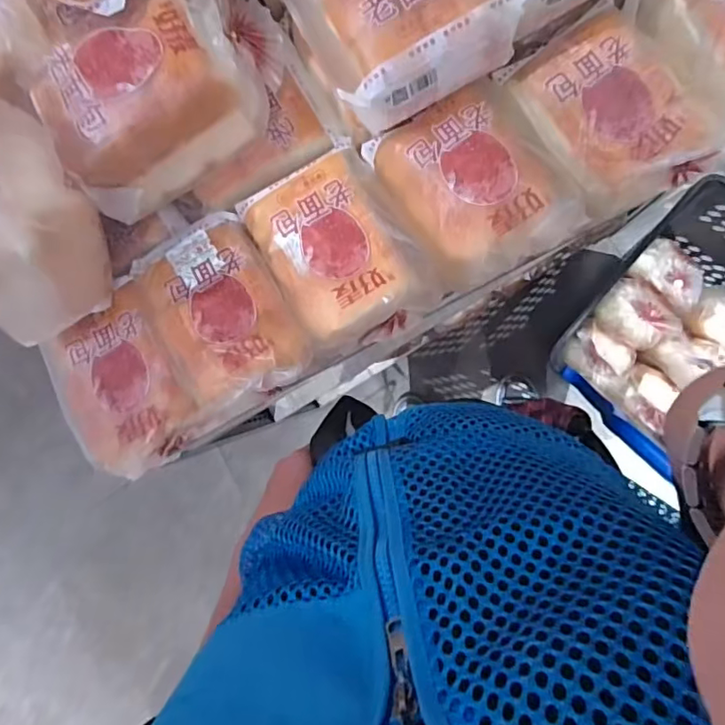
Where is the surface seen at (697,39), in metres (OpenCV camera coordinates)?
(0.327, -0.317, 0.500)

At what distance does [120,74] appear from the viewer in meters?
0.439

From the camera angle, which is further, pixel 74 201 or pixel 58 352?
pixel 58 352

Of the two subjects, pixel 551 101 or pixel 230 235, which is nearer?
pixel 551 101

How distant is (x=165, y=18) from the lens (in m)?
0.451

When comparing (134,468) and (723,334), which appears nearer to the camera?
(134,468)

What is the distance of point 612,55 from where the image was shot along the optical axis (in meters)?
0.502

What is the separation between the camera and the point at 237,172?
55.0cm

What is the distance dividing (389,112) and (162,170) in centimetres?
22.3

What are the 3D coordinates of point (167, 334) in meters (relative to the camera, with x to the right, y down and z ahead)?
(-0.203, -0.032, 0.564)

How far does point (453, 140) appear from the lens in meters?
0.507

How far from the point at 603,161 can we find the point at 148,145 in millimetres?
429

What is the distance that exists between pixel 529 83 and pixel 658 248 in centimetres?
76.3

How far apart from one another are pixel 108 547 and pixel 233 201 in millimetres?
1355

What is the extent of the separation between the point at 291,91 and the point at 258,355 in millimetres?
278

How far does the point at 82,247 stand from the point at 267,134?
0.212 m

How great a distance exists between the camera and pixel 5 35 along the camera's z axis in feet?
1.422

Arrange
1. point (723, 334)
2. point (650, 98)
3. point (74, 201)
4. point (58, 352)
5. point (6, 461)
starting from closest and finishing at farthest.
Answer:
1. point (74, 201)
2. point (650, 98)
3. point (58, 352)
4. point (723, 334)
5. point (6, 461)

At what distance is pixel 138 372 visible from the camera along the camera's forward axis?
1.855 ft

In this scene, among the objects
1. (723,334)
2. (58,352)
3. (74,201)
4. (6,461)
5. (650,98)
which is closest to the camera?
(74,201)

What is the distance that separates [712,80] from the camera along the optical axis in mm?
506

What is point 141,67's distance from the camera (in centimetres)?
43.9

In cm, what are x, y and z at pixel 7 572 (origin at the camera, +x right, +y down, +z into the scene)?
(-99.4, 57.6, 159.5)
